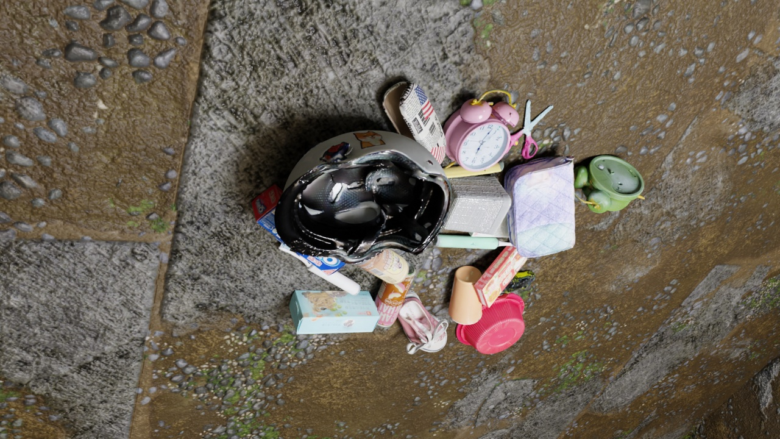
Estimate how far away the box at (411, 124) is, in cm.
90.8
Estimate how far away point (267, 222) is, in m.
0.957
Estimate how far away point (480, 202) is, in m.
1.015
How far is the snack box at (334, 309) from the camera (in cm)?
114.1
